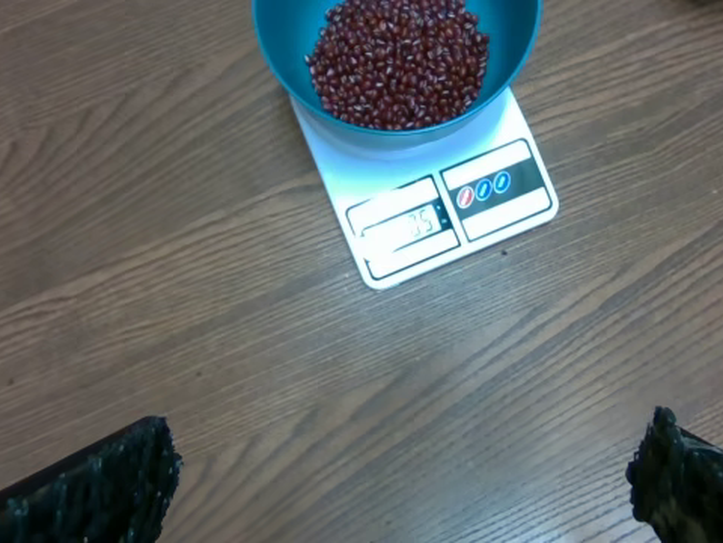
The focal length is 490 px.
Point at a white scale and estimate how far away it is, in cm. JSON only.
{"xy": [433, 201], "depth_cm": 35.2}
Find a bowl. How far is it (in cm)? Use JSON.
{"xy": [279, 30], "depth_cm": 30.3}
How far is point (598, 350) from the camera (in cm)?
35.9
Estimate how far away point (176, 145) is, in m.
0.378
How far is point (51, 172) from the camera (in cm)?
37.5
